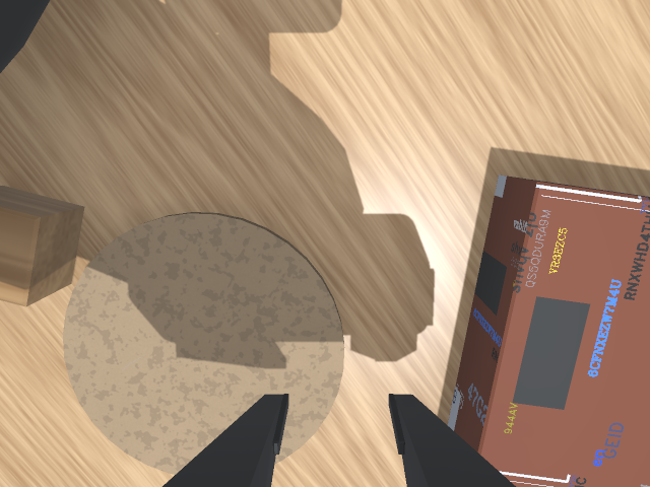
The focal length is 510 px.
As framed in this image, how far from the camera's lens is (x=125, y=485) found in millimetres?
199

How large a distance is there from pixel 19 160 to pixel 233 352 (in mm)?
99

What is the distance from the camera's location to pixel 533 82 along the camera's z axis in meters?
0.167

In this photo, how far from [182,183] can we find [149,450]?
0.333 ft

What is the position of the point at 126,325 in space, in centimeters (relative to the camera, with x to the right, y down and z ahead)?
(-7.1, 2.9, 18.2)

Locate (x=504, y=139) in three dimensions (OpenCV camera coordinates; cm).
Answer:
(6.1, -3.5, 17.1)

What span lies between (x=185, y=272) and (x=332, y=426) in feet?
0.263

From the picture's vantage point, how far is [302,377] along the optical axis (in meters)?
0.184

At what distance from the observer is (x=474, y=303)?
178mm

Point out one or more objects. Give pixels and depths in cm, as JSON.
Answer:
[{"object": "box", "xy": [610, 338], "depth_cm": 14.6}, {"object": "coaster", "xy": [200, 336], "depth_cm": 18.2}, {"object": "cube", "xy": [6, 244], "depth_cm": 15.2}]

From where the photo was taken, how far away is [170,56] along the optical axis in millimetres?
168

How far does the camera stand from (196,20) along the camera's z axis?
16.6cm

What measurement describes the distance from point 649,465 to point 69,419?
20.0 cm

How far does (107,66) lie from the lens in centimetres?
17.0

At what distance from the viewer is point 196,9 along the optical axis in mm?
165
